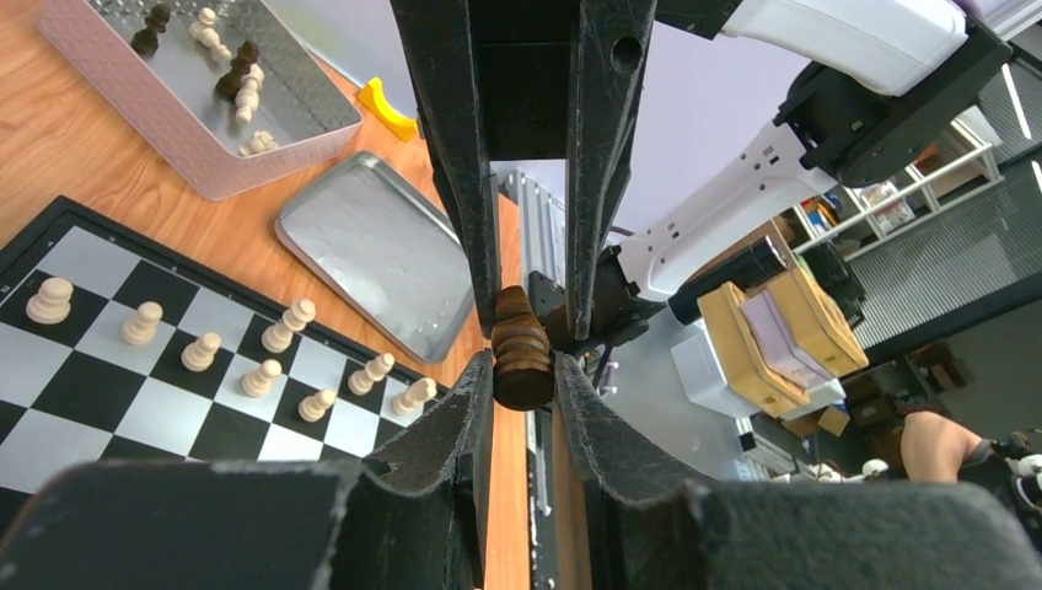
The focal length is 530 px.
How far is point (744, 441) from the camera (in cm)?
89.3
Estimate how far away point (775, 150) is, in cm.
43.4
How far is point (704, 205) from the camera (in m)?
0.48
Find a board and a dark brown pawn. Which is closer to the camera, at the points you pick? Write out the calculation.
Board: at (102, 398), depth ≈ 27.1 cm
Dark brown pawn: at (229, 85), depth ≈ 45.5 cm
Depths: 27.1 < 45.5
Closer: board
